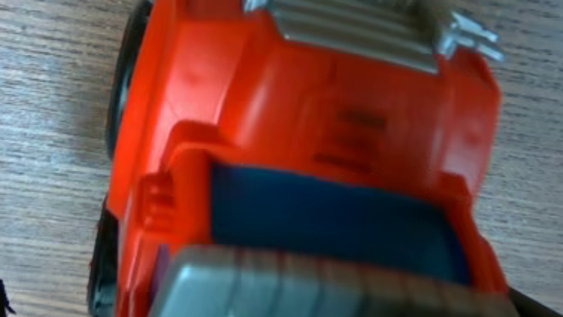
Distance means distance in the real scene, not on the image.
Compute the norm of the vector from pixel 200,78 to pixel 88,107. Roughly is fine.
49 mm
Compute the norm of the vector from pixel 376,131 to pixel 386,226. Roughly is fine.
14 mm
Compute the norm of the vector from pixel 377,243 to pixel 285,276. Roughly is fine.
17 mm
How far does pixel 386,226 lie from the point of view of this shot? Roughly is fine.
72 mm
